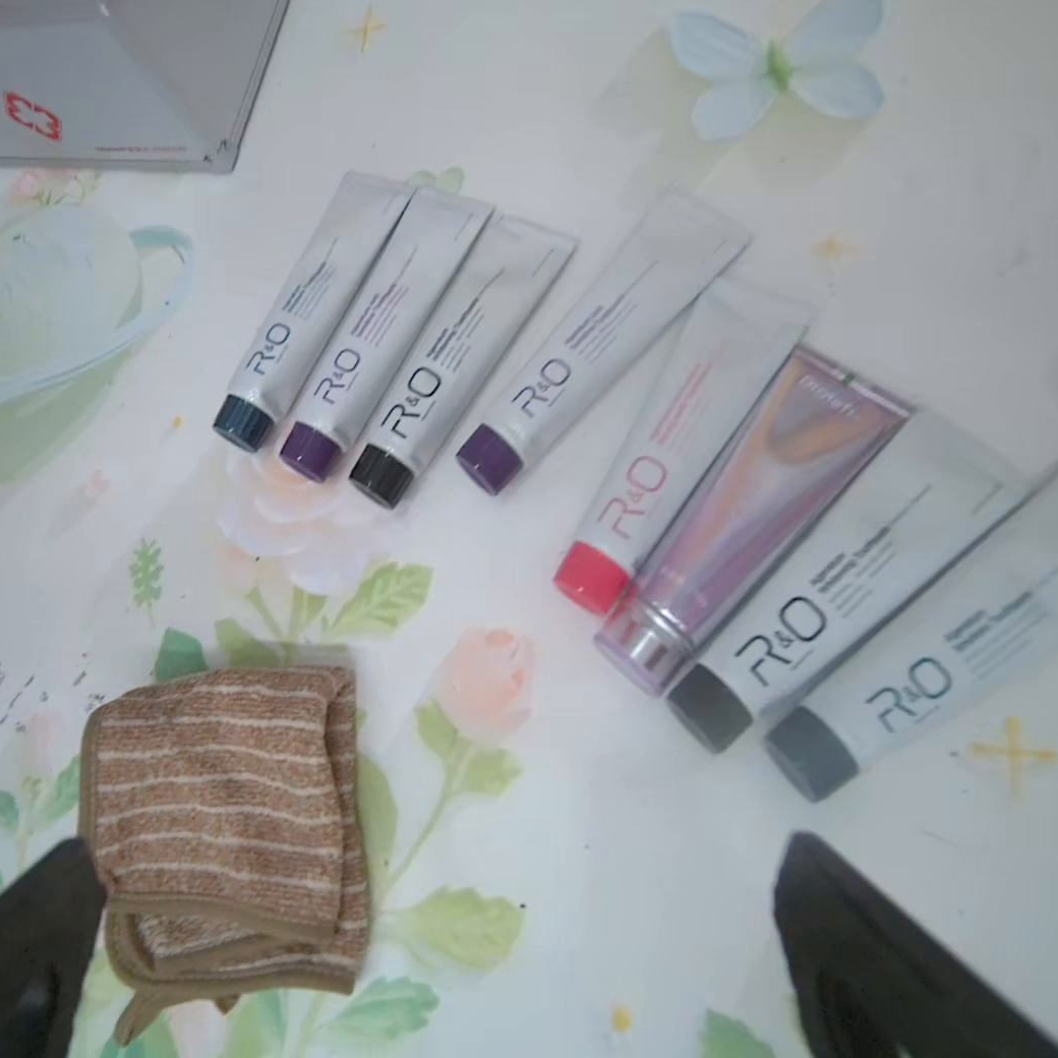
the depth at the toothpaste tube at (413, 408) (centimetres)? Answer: about 34.1 centimetres
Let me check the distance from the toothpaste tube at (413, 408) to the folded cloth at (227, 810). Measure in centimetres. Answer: about 18.8 centimetres
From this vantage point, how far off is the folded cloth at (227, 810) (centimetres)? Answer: about 29.5 centimetres
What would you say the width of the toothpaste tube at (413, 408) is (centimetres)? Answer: about 4.3 centimetres
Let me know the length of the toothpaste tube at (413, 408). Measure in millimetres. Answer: about 163 millimetres
